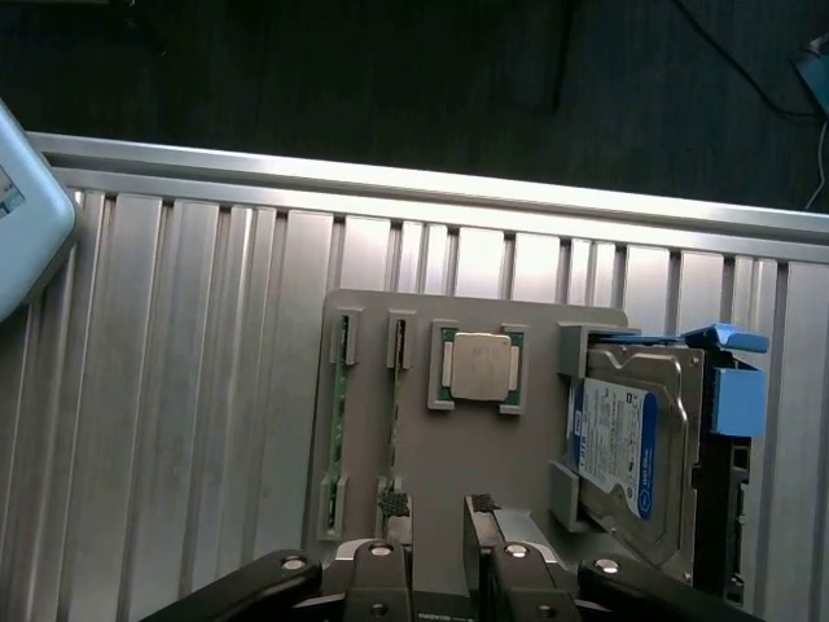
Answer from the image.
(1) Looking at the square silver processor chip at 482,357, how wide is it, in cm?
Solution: The real width of the square silver processor chip at 482,357 is roughly 4 cm.
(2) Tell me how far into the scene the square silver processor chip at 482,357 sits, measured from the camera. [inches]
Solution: In camera coordinates, the square silver processor chip at 482,357 has a depth of 13 in.
